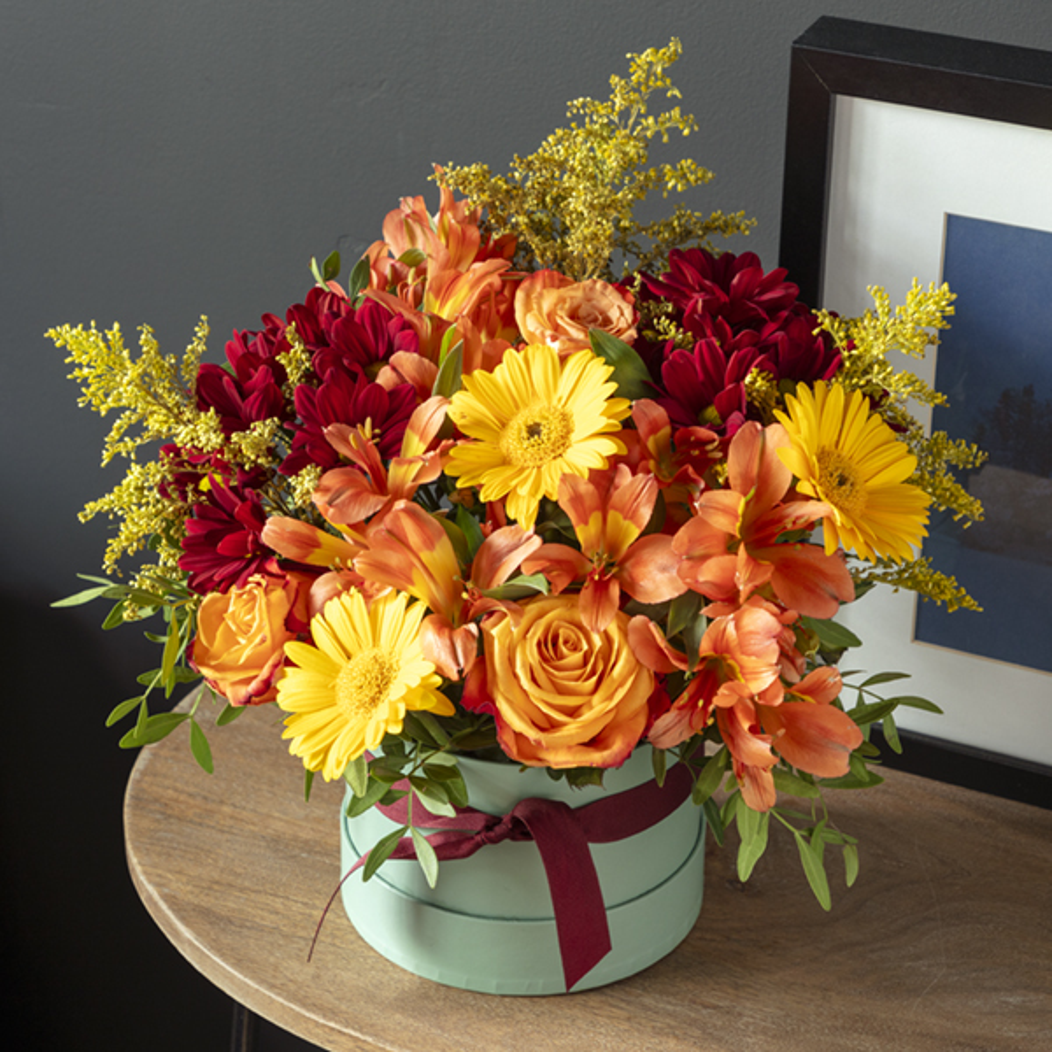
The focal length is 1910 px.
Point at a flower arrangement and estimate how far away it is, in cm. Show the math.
Position in the image: (533, 497)
Edges: (85, 511), (968, 497)
Size in the image = √((968 − 85)² + (511 − 497)²) = 883 px
Real size ≈ 34.5 cm
Depth = focal length × real size / size in the image = 1910 × 34.5 / 883 = 74.6 cm
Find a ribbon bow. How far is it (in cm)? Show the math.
Position in the image: (554, 849)
Edges: (362, 856), (670, 814)
Size in the image = √((670 − 362)² + (856 − 814)²) = 311 px
Real size ≈ 13.2 cm
Depth = focal length × real size / size in the image = 1910 × 13.2 / 311 = 81.1 cm
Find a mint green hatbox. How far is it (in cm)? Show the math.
Position in the image: (514, 889)
Edges: (349, 910), (700, 872)
Size in the image = √((700 − 349)² + (910 − 872)²) = 353 px
Real size ≈ 15.6 cm
Depth = focal length × real size / size in the image = 1910 × 15.6 / 353 = 84.4 cm
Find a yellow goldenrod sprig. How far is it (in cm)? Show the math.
Position in the image: (600, 183)
Edges: (495, 232), (695, 130)
Size in the image = √((695 − 495)² + (232 − 130)²) = 225 px
Real size ≈ 9.7 cm
Depth = focal length × real size / size in the image = 1910 × 9.7 / 225 = 82.3 cm
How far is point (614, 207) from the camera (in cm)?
80.3
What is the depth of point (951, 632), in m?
0.989
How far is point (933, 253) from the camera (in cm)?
92.0
